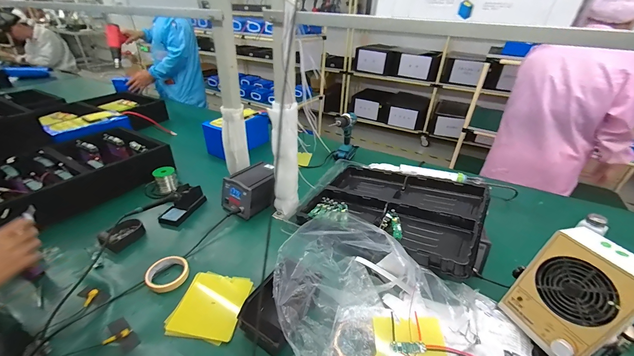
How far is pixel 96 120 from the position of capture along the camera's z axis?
1.108 metres

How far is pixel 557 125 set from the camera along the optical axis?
1.092 metres

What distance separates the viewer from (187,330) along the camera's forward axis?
532 mm

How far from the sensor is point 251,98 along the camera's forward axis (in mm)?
2082

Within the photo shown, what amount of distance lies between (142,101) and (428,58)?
225.5 cm

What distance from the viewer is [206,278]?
632 millimetres

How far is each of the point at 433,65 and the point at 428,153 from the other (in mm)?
813

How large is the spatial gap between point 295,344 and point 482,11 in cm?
63.8

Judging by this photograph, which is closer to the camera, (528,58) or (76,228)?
(76,228)

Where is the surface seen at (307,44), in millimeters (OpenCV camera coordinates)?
(-71, -1004, 2028)

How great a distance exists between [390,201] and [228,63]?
610 mm

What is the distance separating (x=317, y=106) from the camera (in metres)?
2.397

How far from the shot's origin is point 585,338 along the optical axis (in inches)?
17.56

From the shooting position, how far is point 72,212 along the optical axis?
0.836 m

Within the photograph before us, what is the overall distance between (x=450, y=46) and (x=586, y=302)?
250.1 centimetres

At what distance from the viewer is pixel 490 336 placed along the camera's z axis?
1.790 ft

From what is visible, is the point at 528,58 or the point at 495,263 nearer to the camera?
the point at 495,263

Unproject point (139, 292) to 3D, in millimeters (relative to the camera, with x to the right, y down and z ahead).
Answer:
(-395, 256, 601)

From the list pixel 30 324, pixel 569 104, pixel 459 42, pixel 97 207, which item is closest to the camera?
pixel 30 324

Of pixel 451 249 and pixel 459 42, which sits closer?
pixel 451 249

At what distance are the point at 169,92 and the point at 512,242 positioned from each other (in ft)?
6.442

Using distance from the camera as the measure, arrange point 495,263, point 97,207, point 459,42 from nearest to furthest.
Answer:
1. point 495,263
2. point 97,207
3. point 459,42

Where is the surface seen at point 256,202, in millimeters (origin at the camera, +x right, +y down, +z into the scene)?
(-184, 75, 825)
